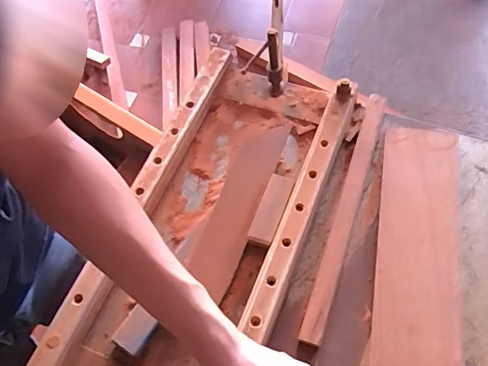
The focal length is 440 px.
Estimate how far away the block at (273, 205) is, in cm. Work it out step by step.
Endpoints: (283, 176), (257, 243)
True size ≈ 9.4 cm
Apparent size = √((283 - 257)² + (243 - 176)²) = 72 px
Depth = focal length · true size / apparent size = 440 · 9.4 / 72 = 57.4 cm
